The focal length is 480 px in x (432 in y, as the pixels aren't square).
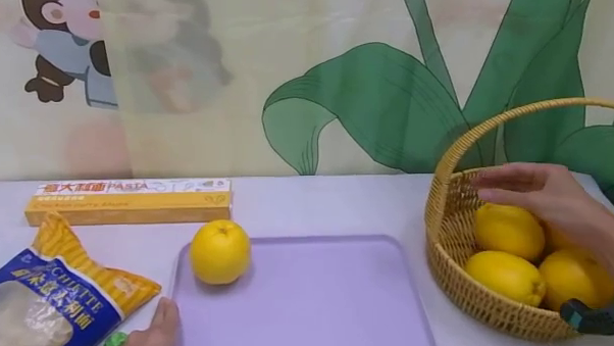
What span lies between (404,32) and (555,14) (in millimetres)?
198

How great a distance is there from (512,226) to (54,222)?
0.567m

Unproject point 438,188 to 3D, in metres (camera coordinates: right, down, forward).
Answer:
(0.148, 0.017, 0.557)

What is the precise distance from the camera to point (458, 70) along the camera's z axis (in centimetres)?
69.4

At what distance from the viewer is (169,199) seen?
2.254ft

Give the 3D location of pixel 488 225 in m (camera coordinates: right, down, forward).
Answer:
(0.225, 0.070, 0.623)

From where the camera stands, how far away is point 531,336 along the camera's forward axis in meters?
0.587

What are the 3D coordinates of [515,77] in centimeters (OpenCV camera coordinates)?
(30.4, -15.4, 69.3)

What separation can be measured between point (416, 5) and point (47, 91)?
52.8cm

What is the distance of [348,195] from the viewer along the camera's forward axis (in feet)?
2.510

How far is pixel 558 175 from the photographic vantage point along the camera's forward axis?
0.566 metres

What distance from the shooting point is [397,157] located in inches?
32.10

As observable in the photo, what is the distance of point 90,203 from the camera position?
685 millimetres

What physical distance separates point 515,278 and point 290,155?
36.7 centimetres

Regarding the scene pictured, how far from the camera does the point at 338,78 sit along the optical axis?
675mm

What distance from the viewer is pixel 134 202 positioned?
26.87 inches
